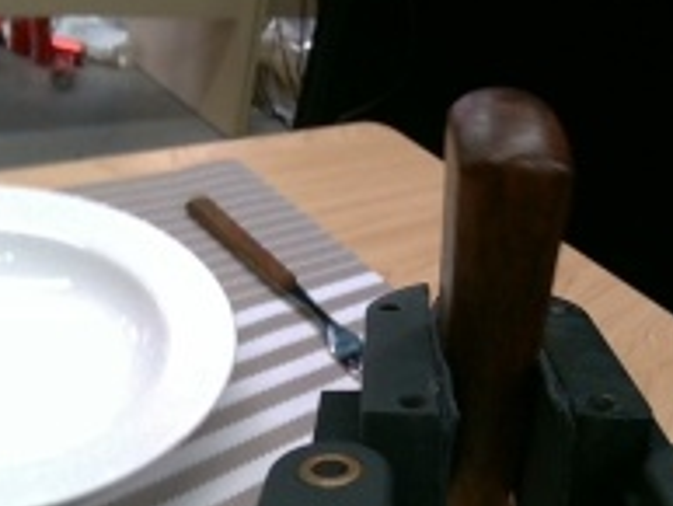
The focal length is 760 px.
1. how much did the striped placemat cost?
can't tell from the photo
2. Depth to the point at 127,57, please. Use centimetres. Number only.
238.5
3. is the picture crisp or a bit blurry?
a bit blurry
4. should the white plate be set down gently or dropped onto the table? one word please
gently
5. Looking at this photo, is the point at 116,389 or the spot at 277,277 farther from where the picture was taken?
spot at 277,277
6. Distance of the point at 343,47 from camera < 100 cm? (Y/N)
N
